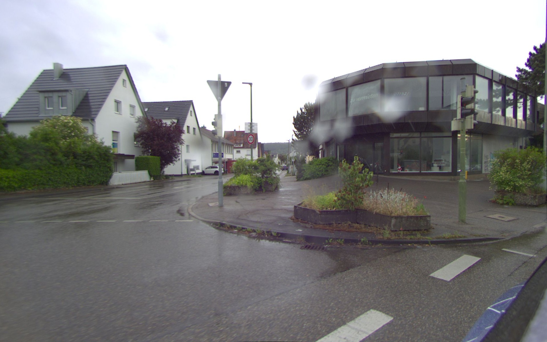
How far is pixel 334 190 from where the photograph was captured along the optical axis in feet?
25.9

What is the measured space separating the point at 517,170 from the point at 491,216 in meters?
4.02

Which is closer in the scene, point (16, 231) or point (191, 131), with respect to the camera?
point (16, 231)

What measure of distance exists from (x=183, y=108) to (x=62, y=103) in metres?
17.4

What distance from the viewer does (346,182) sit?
6.90 m

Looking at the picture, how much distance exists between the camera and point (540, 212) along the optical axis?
27.3ft

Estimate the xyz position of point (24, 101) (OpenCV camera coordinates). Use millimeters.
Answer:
(-23107, -5992, 26606)

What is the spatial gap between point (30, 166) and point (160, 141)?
528 inches

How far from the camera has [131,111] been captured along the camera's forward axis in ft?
97.7

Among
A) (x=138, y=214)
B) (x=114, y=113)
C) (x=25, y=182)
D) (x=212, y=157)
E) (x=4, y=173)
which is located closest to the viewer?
(x=138, y=214)

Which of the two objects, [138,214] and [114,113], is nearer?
[138,214]

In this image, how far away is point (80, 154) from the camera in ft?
62.4

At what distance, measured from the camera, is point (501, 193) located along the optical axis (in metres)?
10.3

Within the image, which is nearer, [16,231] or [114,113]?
[16,231]

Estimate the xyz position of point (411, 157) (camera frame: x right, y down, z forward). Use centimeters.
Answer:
(1690, -120, 3376)

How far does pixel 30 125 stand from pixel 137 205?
74.0 feet

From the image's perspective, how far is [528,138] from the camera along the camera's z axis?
26428 mm

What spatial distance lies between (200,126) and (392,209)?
62.1 m

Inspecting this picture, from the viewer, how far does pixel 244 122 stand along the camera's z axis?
16924 millimetres

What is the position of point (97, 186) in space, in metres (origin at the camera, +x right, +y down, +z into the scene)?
(-12.06, 1.26, 19.77)

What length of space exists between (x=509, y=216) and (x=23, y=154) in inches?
896

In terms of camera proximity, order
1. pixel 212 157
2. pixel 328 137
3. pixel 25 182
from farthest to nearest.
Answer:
pixel 212 157 → pixel 328 137 → pixel 25 182

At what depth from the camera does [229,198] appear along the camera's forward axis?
1126cm
